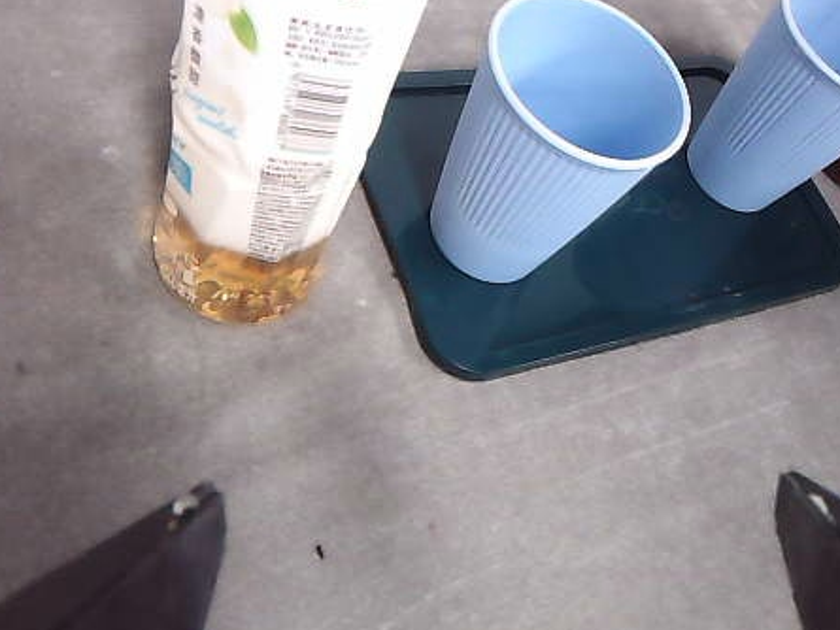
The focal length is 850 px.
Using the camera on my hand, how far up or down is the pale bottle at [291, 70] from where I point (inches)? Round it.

up 2

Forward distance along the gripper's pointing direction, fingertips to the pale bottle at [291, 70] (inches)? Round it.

5

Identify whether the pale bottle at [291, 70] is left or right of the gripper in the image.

left

